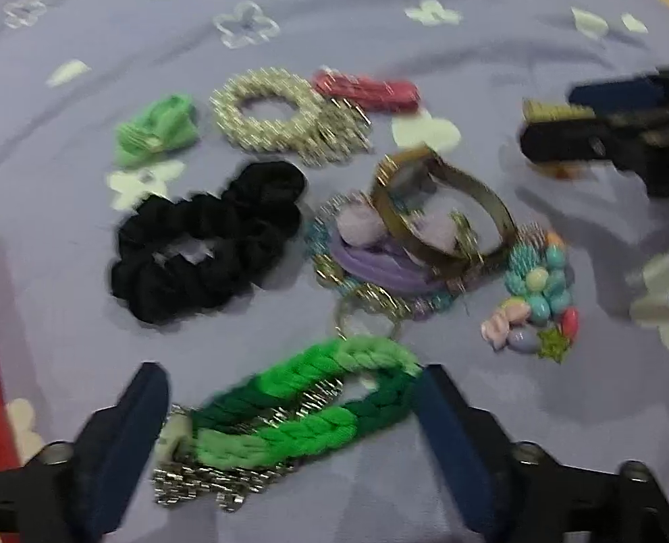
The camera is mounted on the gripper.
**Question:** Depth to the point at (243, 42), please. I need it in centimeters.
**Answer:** 25.2 cm.

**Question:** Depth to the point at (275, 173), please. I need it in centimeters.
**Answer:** 16.6 cm.

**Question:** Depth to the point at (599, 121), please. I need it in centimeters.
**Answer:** 12.2 cm.

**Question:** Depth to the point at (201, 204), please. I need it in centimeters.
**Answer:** 16.5 cm.

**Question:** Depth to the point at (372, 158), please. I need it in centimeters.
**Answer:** 19.8 cm.

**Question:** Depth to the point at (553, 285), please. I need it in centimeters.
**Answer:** 13.9 cm.

